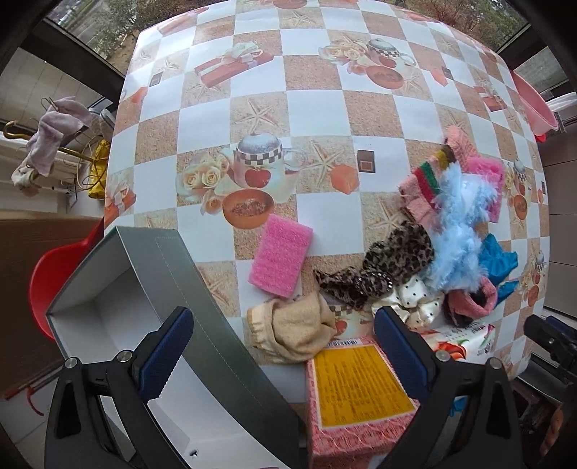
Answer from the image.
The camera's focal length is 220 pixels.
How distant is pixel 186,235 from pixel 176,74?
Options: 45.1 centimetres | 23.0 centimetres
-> 23.0 centimetres
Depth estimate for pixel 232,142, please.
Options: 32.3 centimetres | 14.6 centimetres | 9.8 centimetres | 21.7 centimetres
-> 21.7 centimetres
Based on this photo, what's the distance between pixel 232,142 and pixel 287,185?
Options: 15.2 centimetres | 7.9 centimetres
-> 7.9 centimetres
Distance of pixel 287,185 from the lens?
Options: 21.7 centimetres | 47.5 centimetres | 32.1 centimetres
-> 21.7 centimetres
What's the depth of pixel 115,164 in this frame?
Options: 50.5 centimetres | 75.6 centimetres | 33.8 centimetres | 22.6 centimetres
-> 22.6 centimetres
